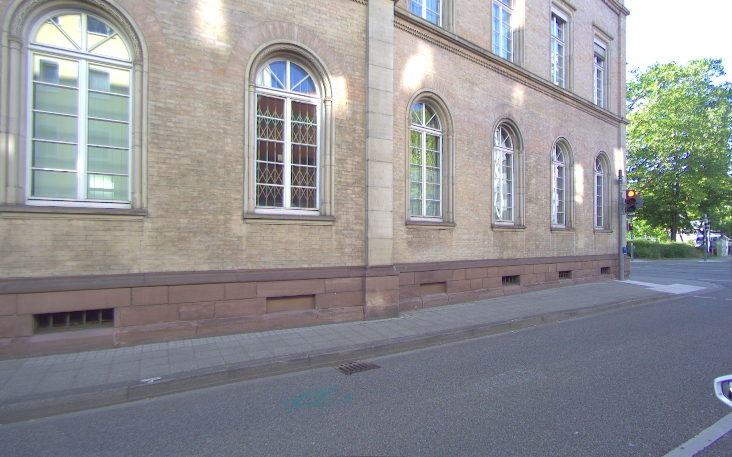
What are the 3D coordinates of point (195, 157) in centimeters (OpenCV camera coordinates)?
(-260, -107, 562)

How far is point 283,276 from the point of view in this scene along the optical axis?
20.3ft

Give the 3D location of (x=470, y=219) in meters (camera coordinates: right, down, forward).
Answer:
(2.49, -0.27, 9.21)

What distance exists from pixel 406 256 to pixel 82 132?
581 cm

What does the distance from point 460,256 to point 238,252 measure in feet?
17.2

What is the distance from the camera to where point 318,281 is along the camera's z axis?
644cm

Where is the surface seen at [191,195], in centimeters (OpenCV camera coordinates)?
(-265, -51, 561)

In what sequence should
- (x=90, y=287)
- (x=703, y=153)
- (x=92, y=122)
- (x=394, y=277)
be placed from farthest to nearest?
1. (x=703, y=153)
2. (x=394, y=277)
3. (x=92, y=122)
4. (x=90, y=287)

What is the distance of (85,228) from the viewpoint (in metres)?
4.98

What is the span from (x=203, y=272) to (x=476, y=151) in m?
6.89

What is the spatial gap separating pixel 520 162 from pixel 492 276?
10.9 ft

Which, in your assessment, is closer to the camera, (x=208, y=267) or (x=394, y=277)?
(x=208, y=267)

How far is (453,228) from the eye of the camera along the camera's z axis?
29.0 feet

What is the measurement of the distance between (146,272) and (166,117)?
2160 mm

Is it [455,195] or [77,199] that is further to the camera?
[455,195]

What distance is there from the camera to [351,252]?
270 inches

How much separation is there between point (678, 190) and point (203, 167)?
4353 centimetres

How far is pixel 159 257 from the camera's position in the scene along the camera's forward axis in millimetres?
5403

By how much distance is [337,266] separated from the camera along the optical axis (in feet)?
22.0

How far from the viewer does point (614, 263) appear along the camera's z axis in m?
14.3

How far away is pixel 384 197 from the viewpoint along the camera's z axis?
7.07 m

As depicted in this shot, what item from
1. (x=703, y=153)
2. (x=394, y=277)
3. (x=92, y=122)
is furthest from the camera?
(x=703, y=153)

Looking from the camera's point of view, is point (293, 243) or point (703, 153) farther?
point (703, 153)
